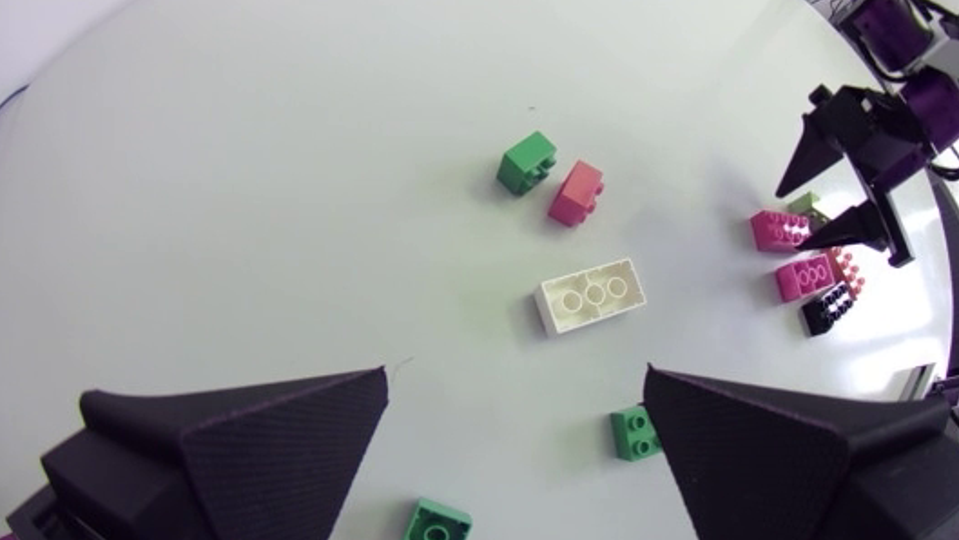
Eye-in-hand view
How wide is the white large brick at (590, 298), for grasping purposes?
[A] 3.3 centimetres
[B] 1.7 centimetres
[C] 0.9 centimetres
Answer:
A
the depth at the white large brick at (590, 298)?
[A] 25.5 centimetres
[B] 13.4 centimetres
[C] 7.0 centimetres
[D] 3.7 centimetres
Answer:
A
